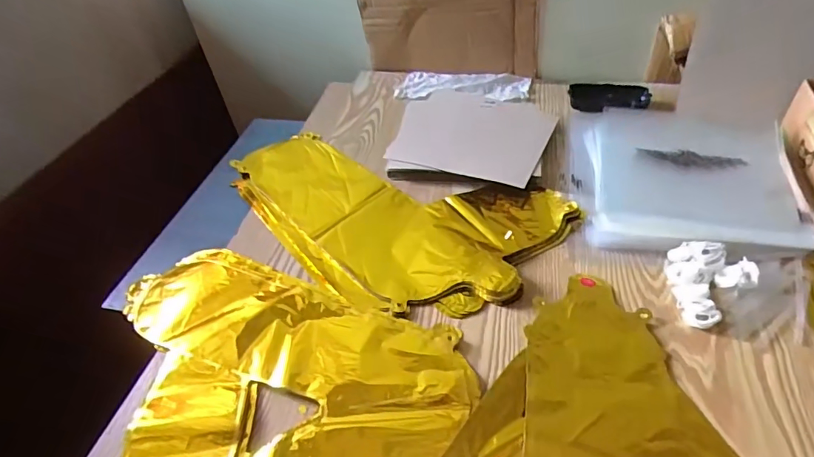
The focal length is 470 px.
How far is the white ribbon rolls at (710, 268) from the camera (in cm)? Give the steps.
Edges: (664, 272), (759, 272)
Physical size ~ 9.2 cm
Size in pixels = 759 - 664 = 95 px
Distance = focal length * physical size / size in pixels = 470 * 9.2 / 95 = 45.5 cm
